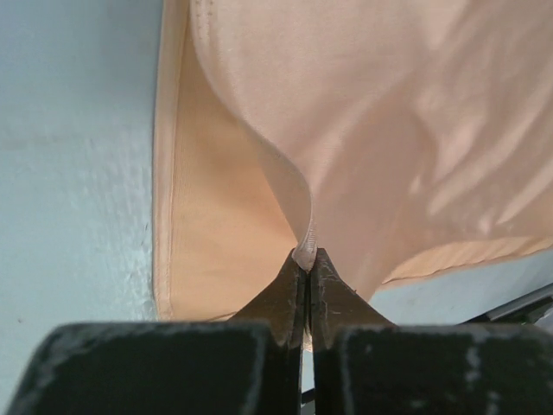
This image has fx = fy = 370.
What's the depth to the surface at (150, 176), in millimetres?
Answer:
About 156 mm.
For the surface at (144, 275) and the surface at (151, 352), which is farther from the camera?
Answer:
The surface at (144, 275).
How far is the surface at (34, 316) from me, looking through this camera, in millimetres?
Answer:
About 179 mm.
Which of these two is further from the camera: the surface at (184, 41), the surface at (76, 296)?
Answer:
The surface at (76, 296).
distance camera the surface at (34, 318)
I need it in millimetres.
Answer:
About 179 mm.
